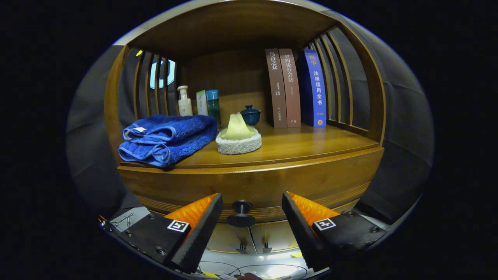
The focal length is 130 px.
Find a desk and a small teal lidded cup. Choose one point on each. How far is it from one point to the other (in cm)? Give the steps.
Desk: pixel (311, 144), depth ≈ 19.2 cm
Small teal lidded cup: pixel (250, 114), depth ≈ 35.5 cm
Gap across the image ≈ 14.1 cm
Depth gap = 35.5 - 19.2 = 16.3 cm
Straight-line distance = √(gap across the image² + depth gap²) = √(14.1² + 16.3²) = 21.6 cm
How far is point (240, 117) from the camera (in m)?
0.196
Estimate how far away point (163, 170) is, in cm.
14.7
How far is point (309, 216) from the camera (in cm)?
8.1
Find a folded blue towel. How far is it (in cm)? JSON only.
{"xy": [167, 138], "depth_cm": 16.4}
